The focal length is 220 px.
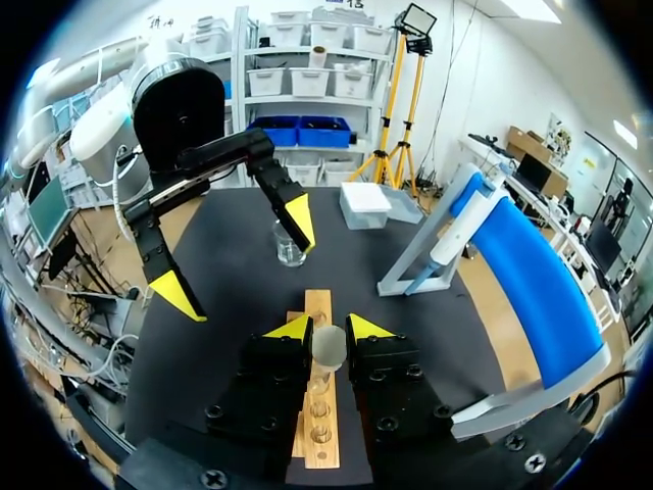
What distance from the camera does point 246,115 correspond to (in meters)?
1.568

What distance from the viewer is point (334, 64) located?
1210mm

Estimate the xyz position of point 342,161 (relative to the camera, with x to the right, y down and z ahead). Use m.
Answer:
(0.115, -0.775, 2.068)

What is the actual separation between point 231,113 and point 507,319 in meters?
3.064

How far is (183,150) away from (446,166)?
2915 millimetres

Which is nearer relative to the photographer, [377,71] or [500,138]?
[377,71]

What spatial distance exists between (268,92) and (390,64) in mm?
964

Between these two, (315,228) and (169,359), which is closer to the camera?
(169,359)

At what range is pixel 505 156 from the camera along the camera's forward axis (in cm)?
143.6

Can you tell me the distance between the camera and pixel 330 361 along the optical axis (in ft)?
0.338

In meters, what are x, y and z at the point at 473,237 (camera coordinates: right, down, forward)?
(0.172, -0.002, 0.218)

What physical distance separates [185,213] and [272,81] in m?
1.436

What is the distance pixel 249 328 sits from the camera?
326 mm

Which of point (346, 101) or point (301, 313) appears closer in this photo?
point (301, 313)

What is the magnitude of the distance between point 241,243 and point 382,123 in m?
1.572

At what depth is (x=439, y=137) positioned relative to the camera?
2.132m

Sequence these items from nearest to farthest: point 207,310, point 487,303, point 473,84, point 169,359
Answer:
point 169,359 < point 207,310 < point 487,303 < point 473,84

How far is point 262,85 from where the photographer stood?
4.233 ft

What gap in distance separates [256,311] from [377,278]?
0.800 ft

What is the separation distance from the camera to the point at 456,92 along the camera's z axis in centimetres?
173.2

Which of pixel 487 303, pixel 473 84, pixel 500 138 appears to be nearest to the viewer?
pixel 487 303

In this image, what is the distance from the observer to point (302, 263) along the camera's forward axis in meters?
0.442

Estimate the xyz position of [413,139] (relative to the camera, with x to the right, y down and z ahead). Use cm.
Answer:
(94.4, -113.6, 214.2)
